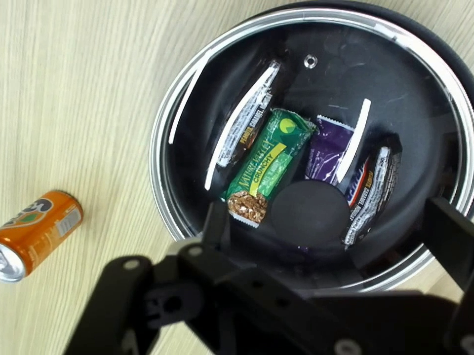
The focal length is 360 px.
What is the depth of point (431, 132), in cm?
33.5
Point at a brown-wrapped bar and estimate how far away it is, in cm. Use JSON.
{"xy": [249, 121], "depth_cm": 33.7}
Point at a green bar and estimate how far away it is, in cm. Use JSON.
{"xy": [270, 158], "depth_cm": 34.7}
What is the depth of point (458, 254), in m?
0.129
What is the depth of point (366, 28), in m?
0.255
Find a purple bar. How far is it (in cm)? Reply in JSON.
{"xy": [329, 146], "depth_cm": 33.4}
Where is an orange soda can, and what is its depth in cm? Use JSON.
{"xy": [33, 236], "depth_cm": 38.1}
